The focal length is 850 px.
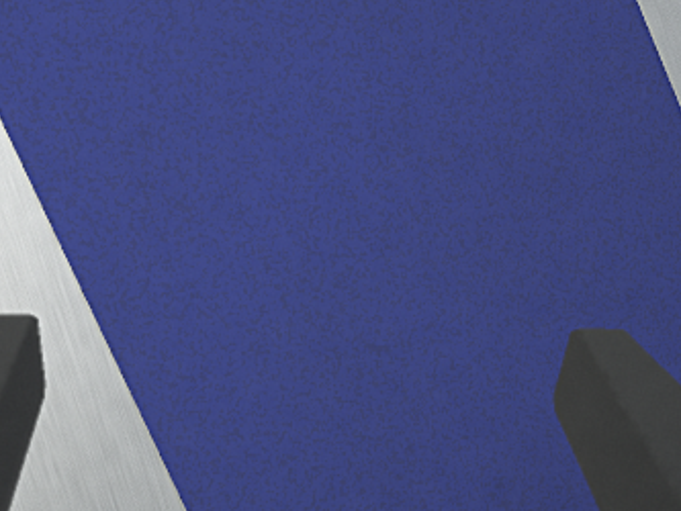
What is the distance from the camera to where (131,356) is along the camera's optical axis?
0.342 metres

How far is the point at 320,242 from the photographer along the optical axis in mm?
380

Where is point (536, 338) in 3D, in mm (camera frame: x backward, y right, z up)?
(-424, 93, -40)

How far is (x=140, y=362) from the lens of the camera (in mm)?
343

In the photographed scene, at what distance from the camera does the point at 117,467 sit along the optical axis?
0.339 metres

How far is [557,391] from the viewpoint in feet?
0.406

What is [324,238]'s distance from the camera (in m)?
0.381

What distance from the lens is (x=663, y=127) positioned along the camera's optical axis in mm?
464

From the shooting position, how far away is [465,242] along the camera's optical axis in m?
0.411

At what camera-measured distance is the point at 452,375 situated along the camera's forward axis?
404 mm
